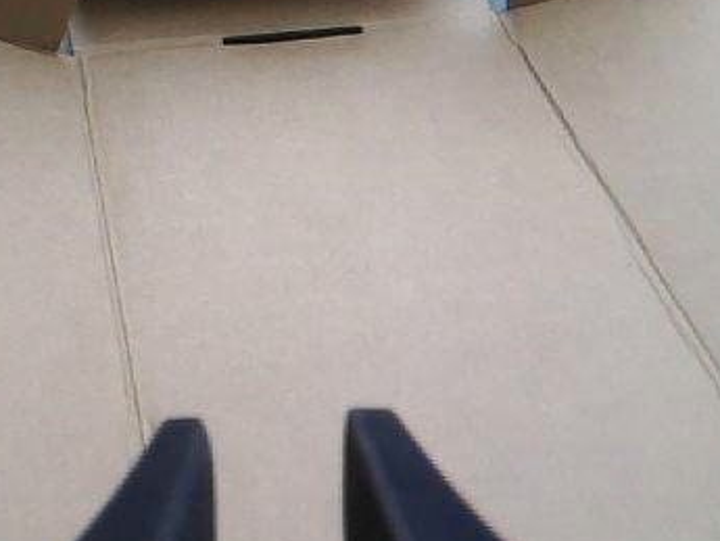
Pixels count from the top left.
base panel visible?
yes
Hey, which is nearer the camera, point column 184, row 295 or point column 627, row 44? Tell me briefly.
Point column 184, row 295, it seems.
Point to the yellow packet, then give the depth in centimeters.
This image doesn't seem to have a yellow packet in it.
